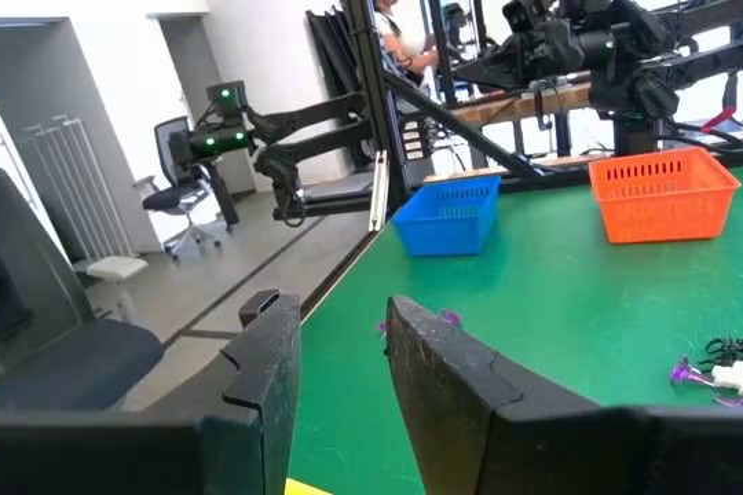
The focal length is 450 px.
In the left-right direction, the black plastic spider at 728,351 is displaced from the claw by 0.26 metres right.
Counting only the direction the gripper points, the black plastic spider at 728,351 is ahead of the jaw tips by 0.15 metres.
